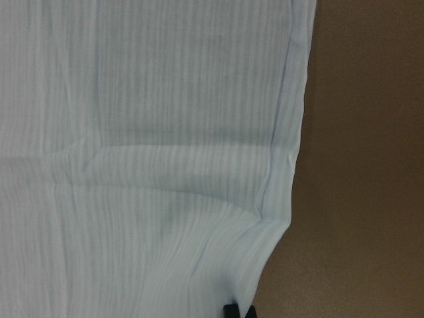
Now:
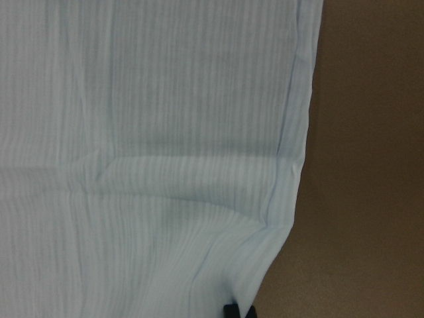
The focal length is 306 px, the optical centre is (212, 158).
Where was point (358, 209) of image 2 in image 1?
[355, 200]
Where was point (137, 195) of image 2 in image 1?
[125, 186]
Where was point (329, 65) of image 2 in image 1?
[325, 49]
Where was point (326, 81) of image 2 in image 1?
[322, 66]
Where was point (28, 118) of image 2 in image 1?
[10, 105]
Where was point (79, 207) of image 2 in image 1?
[64, 199]
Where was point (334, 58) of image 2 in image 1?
[330, 42]
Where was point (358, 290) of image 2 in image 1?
[354, 283]
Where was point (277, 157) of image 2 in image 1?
[272, 146]
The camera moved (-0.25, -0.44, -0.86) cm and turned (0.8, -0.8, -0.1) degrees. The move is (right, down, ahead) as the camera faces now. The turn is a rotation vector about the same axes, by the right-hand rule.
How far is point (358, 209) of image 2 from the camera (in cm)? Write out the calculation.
Match in image 1: (355, 200)
Lens distortion: small
Without the rotation = (355, 200) rotated by (-0.8, 0.8, 0.1) degrees = (360, 205)
Disparity in y = 205 - 209 = -4 px, too small to triangulate
Estimated depth ≈ 20.0 cm
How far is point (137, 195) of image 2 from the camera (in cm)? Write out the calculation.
Match in image 1: (125, 186)
Lens distortion: small
Without the rotation = (125, 186) rotated by (-0.8, 0.8, 0.1) degrees = (129, 190)
Disparity in x = 129 - 137 = -8 px, too small to triangulate
Estimated depth ≈ 21.2 cm
